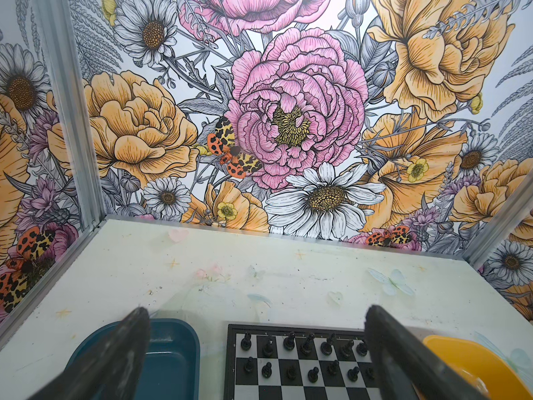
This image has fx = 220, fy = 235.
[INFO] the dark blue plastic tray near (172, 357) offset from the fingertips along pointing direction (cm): 15.5
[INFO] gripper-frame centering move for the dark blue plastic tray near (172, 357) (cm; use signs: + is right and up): [-13.8, -30.0]
